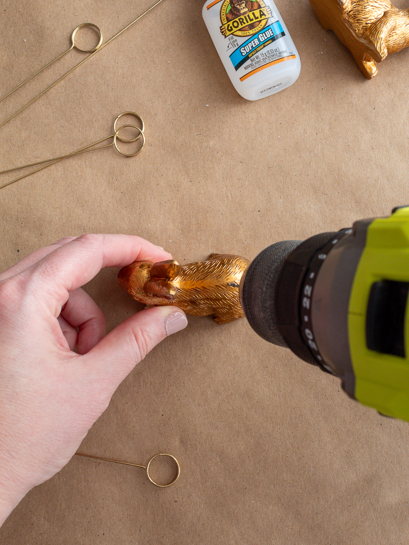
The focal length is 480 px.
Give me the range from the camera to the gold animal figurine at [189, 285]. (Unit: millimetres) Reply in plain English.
Looking through the camera, the gold animal figurine at [189, 285] is about 271 millimetres away.
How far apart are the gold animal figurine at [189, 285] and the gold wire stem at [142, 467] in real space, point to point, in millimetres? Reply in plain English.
The vector from the gold animal figurine at [189, 285] to the gold wire stem at [142, 467] has a length of 122 millimetres.
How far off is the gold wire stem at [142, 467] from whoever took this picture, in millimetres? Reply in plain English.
Measured from the camera, the gold wire stem at [142, 467] is 301 millimetres away.
